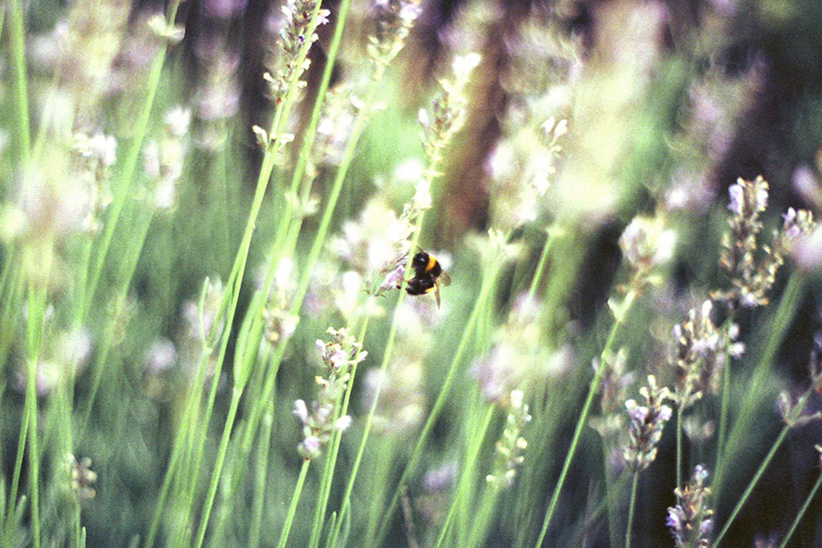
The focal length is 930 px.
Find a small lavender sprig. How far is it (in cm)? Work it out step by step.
Position in the image: (329, 392)
Endpoints: (308, 458), (346, 328)
Span in the image = √((346 - 308)² + (458 - 328)²) = 135 px
Physical span ≈ 4.1 cm
Distance from the camera = focal length · physical span / span in the image = 930 · 4.1 / 135 = 28.2 cm
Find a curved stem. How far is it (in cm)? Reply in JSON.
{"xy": [562, 475], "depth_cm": 31.8}
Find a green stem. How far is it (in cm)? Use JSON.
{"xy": [225, 335], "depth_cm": 30.2}
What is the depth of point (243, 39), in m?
0.41
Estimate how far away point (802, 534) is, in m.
0.35
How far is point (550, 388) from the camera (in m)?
0.38
